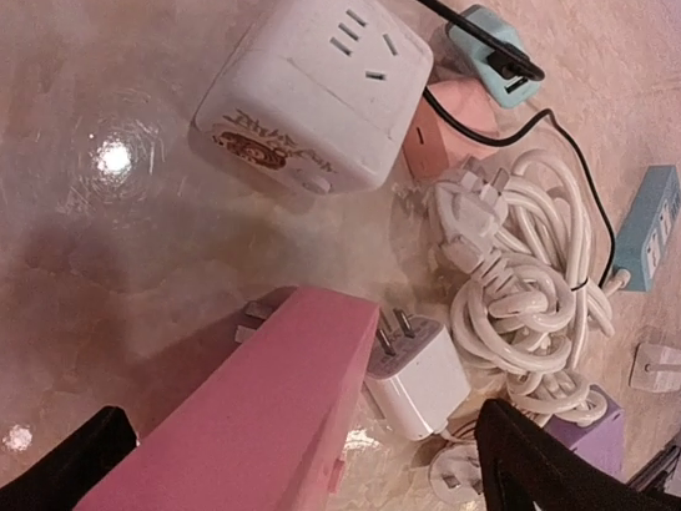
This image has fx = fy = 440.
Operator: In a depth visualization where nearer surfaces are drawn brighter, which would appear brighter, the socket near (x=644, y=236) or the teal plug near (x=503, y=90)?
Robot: the teal plug
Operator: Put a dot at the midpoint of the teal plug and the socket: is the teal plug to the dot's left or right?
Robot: left
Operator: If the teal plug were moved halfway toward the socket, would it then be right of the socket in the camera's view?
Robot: no
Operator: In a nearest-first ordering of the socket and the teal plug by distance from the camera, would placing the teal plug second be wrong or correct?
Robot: wrong
